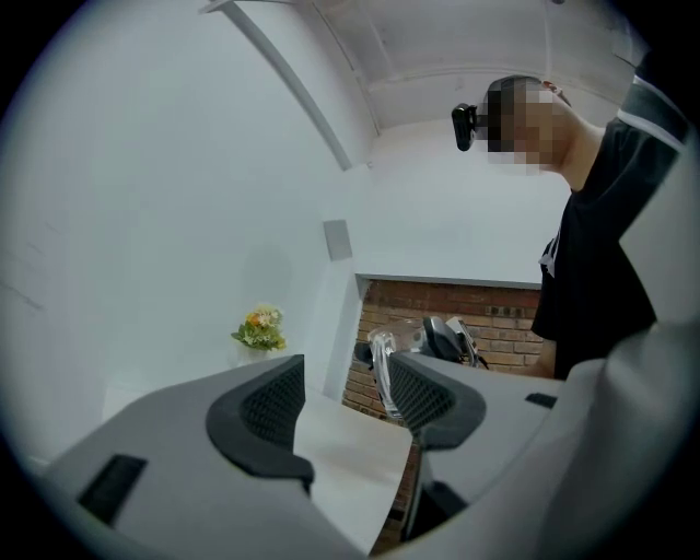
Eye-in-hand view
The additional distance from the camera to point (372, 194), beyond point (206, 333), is 67.7 centimeters.
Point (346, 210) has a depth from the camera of 82.7 centimeters.
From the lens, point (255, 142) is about 47.7 centimeters away.
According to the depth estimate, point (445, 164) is 91.5 centimeters from the camera.
